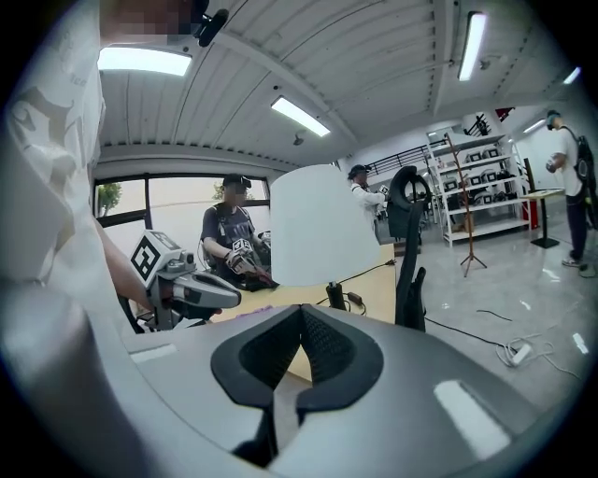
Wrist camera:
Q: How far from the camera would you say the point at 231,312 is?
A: 0.52 metres
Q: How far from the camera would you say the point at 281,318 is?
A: 0.08 metres
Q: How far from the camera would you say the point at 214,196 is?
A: 2.45 metres
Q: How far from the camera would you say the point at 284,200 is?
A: 0.21 metres
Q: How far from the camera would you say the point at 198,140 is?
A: 1.76 metres
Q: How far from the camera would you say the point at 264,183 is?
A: 3.43 metres
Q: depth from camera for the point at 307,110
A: 1.82 metres
